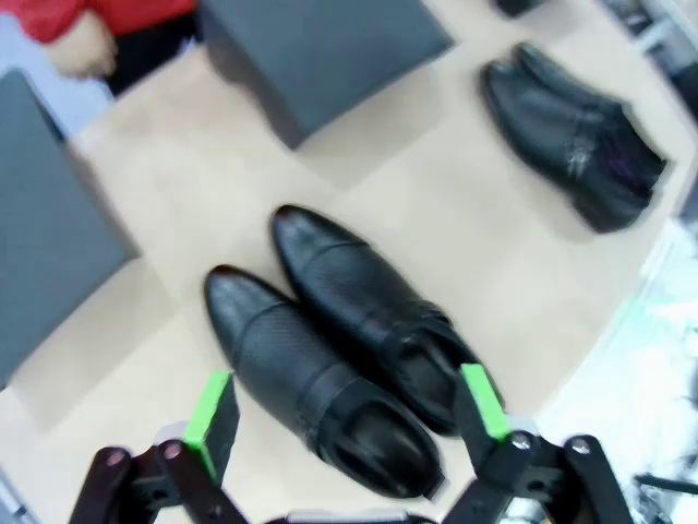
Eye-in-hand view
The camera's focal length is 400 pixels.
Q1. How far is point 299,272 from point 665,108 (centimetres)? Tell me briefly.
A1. Approximately 74.4 cm.

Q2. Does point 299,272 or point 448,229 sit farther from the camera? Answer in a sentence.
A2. The farther one is point 448,229.

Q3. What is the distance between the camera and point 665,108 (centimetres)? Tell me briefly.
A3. 53.4 cm, roughly.

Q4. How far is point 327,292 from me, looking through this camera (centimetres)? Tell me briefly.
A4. About 31.9 cm from the camera.

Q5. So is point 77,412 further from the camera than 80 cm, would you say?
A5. No

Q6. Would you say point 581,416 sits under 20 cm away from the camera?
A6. No

